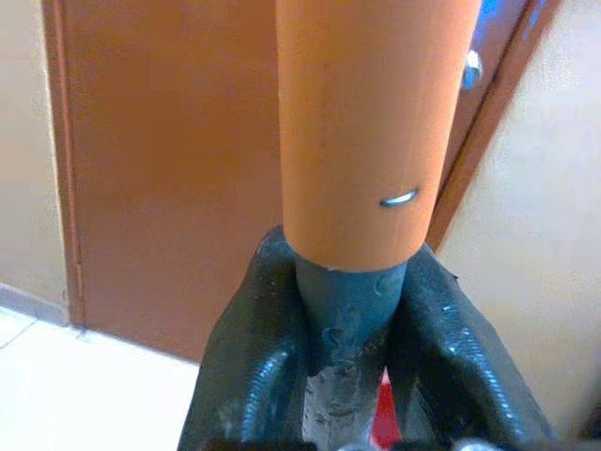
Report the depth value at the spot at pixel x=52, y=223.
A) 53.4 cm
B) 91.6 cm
B) 91.6 cm
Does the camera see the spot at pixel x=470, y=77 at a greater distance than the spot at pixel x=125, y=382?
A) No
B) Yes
A) No
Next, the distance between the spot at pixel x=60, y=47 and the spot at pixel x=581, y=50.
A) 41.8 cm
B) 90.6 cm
B) 90.6 cm
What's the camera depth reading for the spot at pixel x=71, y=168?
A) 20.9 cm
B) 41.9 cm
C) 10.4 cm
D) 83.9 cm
D) 83.9 cm
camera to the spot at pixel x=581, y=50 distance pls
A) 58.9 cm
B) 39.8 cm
A) 58.9 cm
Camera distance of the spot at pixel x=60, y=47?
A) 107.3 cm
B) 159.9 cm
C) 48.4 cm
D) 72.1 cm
D) 72.1 cm
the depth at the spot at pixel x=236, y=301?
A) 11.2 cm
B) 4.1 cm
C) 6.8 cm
C) 6.8 cm
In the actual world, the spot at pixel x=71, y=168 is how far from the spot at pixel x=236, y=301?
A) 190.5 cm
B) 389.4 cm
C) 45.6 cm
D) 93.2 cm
D) 93.2 cm
